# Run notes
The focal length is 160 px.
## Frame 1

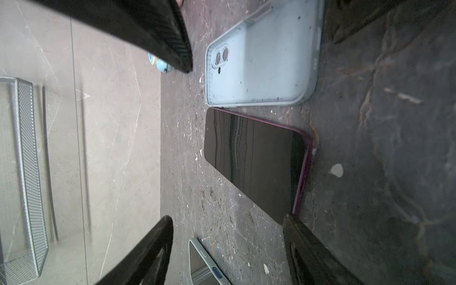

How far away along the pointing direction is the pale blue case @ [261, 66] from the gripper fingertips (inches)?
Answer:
Approx. 3.7 inches.
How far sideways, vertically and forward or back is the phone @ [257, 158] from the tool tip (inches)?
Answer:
1.1 inches right; 0.2 inches up; 2.4 inches forward.
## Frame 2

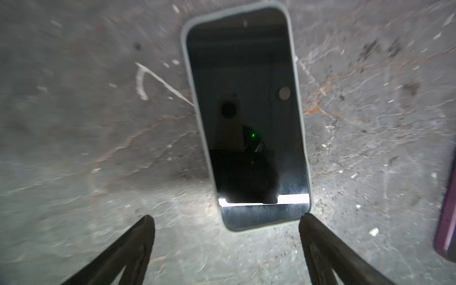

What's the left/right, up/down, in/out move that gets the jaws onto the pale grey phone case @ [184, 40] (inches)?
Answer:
1.2 inches left; 3.7 inches up; 2.9 inches forward.
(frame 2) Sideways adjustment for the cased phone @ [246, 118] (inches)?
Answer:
0.6 inches right.
